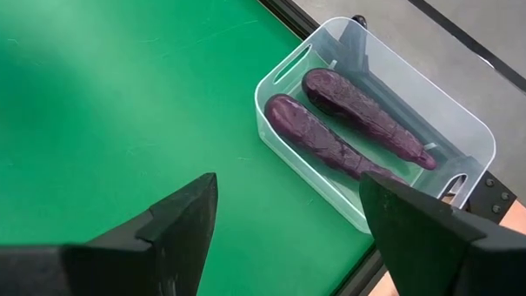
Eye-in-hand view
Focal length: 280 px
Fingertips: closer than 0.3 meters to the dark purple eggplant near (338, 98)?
yes
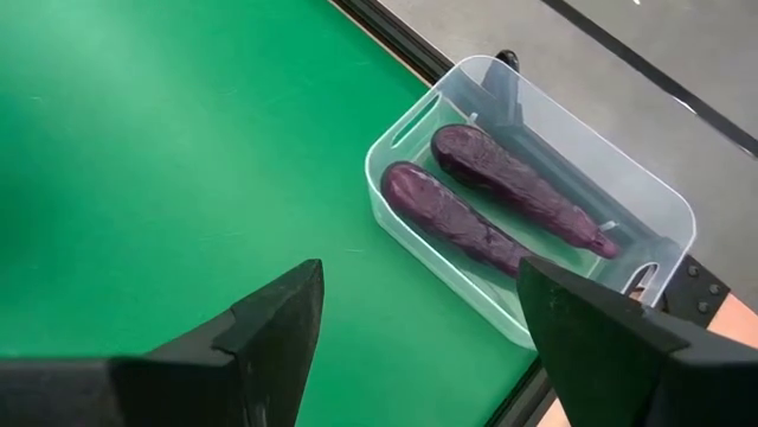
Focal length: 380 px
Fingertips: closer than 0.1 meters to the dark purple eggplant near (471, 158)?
no
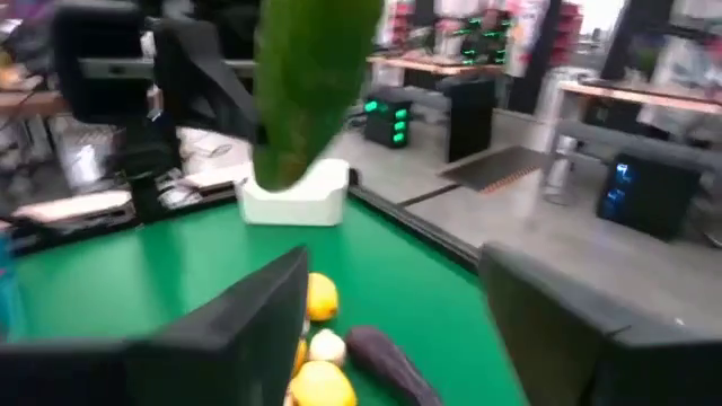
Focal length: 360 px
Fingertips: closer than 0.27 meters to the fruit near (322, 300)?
no
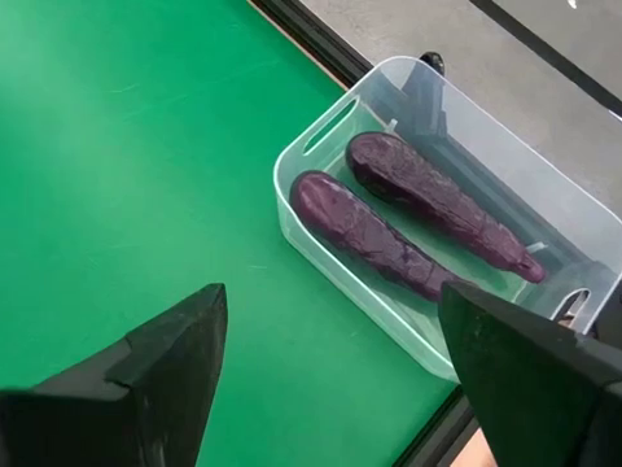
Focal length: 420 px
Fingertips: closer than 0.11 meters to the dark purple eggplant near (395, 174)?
no
